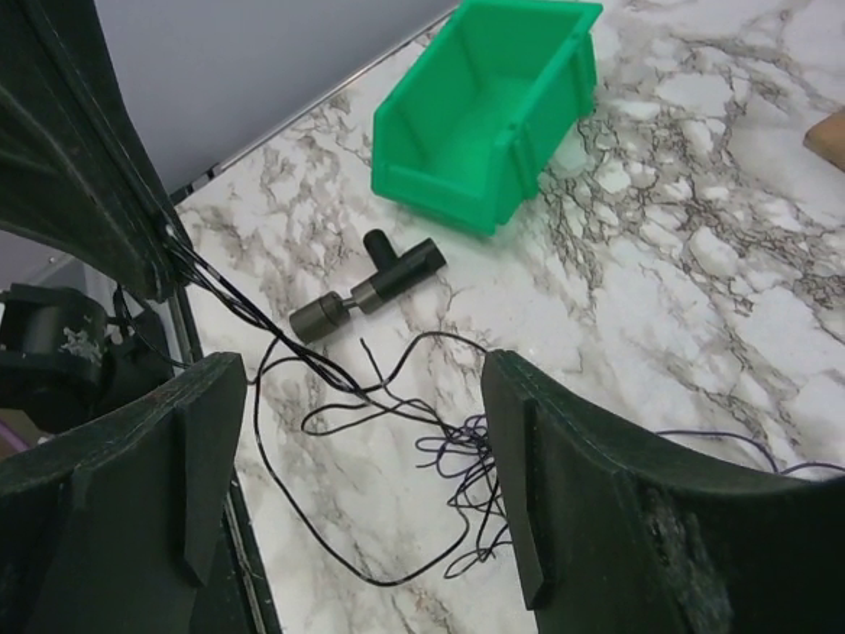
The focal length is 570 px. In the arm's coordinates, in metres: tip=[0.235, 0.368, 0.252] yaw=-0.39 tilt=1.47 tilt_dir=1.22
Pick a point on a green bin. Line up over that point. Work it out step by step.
Green bin: pixel (466, 130)
Where the gripper would land: (522, 531)
Error right in the image: about 0.001 m
Error up in the image: about 0.334 m
Image right, in the arm's axes = (cos(yaw), sin(yaw)) = (cos(-0.39), sin(-0.39)) = (0.925, -0.380)
Image up, in the arm's axes = (-sin(yaw), cos(yaw)) = (0.380, 0.925)
Move = error right * image right + error up * image up = 0.001 * (0.925, -0.380) + 0.334 * (0.380, 0.925) = (0.128, 0.309) m
Goal = tip + move = (0.235, 0.368) + (0.128, 0.309) = (0.363, 0.677) m
Length of the move = sqrt(0.128^2 + 0.309^2) = 0.334 m
Lined up already (within 0.02 m)? 0.334 >= 0.02, so no
